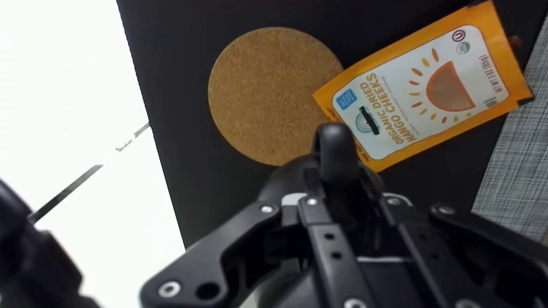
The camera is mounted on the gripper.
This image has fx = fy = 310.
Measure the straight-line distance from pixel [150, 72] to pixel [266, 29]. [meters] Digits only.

0.166

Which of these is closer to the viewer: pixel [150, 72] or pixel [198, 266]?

pixel [198, 266]

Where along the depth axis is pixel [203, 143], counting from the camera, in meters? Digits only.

0.450

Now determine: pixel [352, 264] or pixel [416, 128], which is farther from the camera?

pixel [416, 128]

